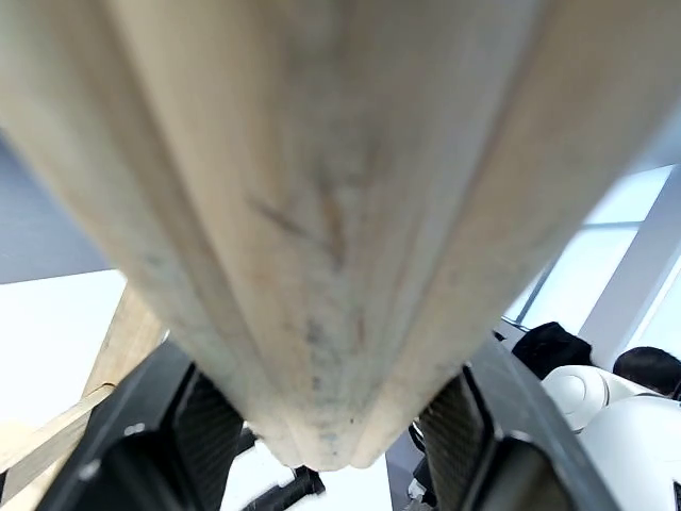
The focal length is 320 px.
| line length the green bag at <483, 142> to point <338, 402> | Not in the image. |
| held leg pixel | <319, 213> |
